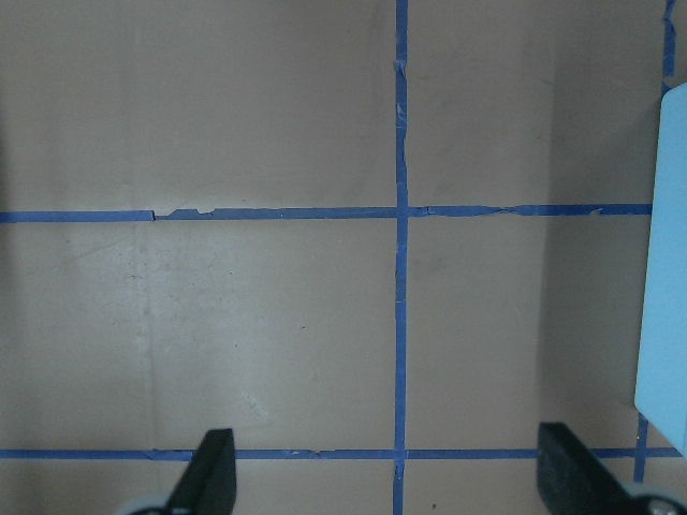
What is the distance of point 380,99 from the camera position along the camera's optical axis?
1.468 feet

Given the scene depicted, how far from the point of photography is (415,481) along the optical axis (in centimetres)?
50.0

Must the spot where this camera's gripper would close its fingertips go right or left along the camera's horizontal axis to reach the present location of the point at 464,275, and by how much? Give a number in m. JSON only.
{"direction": "right", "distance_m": 0.100}

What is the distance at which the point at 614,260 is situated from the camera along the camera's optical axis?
0.47 metres

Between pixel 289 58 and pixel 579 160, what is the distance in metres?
0.28

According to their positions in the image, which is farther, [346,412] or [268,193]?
[346,412]

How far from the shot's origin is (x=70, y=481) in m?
0.51

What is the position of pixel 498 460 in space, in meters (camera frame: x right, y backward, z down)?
(0.152, -0.496, 0.202)

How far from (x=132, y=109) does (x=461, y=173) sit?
0.30 meters

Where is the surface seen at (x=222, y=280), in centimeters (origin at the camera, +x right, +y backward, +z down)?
(-11.7, -47.4, 2.2)

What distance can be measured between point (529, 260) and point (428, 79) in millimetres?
189

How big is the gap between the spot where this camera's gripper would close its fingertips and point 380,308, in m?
0.32

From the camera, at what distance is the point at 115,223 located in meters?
0.47

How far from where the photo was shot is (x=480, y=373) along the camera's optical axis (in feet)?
1.58

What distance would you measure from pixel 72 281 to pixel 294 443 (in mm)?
266

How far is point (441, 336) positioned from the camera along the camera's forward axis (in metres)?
0.48

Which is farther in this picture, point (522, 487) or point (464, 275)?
point (522, 487)

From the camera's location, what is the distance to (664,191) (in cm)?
44.1

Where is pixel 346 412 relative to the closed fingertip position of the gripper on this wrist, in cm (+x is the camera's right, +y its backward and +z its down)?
(-1.1, -33.1, 9.5)

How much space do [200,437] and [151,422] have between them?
5.0 cm

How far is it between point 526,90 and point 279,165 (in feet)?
0.76

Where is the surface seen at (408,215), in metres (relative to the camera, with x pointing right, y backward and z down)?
(0.058, -0.462, -0.039)

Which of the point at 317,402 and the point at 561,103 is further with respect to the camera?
the point at 317,402

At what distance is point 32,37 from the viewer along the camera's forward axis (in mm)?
444

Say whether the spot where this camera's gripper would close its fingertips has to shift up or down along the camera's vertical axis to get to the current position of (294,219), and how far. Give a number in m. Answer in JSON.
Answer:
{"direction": "up", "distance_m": 0.093}
